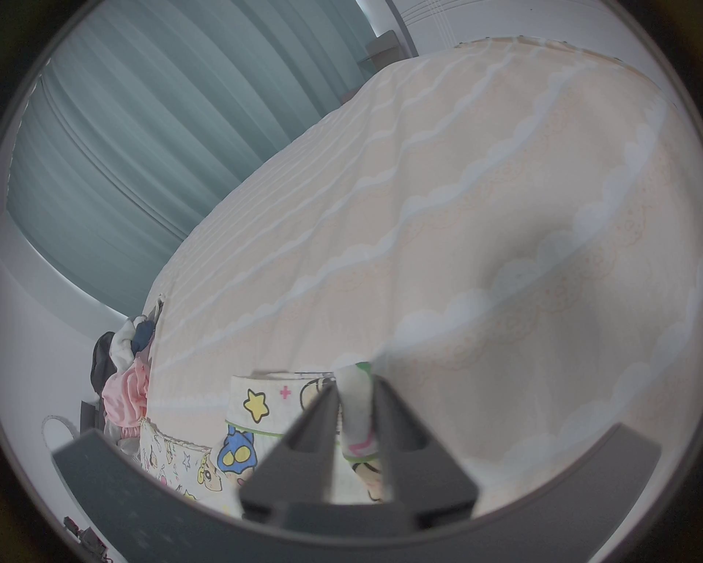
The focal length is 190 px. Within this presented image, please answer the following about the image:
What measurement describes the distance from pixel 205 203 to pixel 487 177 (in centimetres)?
143.5

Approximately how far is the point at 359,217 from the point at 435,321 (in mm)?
107

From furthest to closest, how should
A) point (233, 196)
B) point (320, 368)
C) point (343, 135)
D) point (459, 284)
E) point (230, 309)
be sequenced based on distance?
point (233, 196) → point (343, 135) → point (230, 309) → point (320, 368) → point (459, 284)

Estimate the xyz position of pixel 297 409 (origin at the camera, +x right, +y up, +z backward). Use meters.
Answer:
(-0.033, -0.077, -0.100)

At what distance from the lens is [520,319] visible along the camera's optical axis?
67mm

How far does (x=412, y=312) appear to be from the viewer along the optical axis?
98 mm

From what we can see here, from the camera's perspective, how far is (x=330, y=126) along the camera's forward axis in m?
0.394

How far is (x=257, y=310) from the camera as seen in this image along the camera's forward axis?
0.178m

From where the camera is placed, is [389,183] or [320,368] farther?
[389,183]

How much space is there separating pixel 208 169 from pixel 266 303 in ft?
4.021

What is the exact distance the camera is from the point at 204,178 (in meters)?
0.879

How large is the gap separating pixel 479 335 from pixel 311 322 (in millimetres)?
106

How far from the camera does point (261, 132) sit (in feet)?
2.682

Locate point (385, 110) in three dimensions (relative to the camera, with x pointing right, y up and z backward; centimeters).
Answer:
(4.8, 24.5, -21.2)

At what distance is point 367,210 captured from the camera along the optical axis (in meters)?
0.156

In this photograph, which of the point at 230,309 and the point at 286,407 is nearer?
the point at 286,407

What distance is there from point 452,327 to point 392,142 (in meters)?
0.196

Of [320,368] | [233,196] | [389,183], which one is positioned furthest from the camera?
[233,196]

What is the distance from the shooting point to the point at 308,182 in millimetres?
281

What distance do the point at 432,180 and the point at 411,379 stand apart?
133 mm

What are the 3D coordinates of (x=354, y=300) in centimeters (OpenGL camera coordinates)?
(0.2, -1.2, -12.3)

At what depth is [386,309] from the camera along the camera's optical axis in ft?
0.354

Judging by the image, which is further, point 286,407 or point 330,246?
point 330,246
